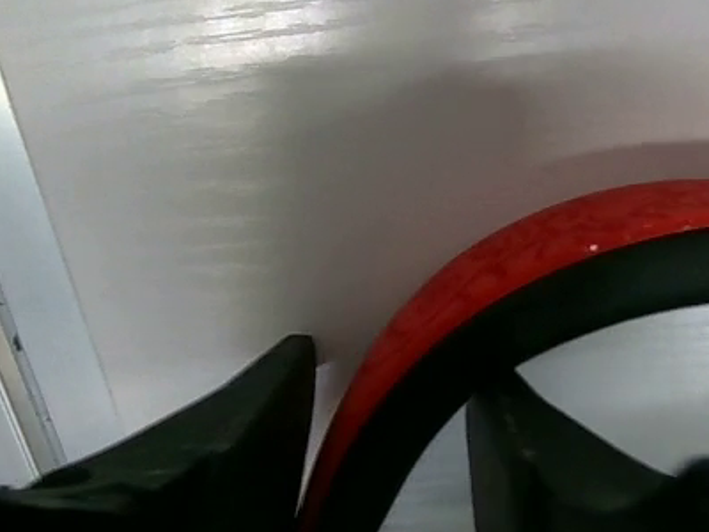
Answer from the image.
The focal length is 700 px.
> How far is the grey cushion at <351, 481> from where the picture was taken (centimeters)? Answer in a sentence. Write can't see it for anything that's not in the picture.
can't see it
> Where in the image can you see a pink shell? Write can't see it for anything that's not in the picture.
can't see it
